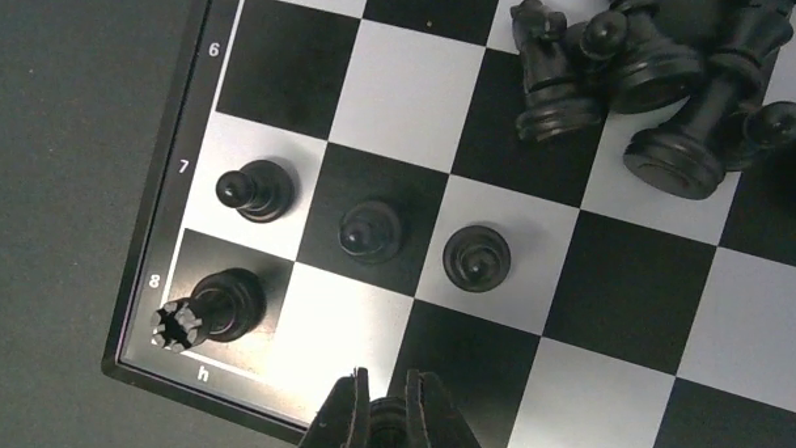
[request] how far to the black pawn at <259, 190> from the fingertips
Answer in inches. Leave out the unit.
[reply] 2.2
[request] Is the gripper going to be short of the board at <619, 379> even after moving 2 inches in the direction it points?
[reply] no
[request] how much to nudge the hand left or right for the board at <619, 379>
Answer in inches.
[reply] right 2.2
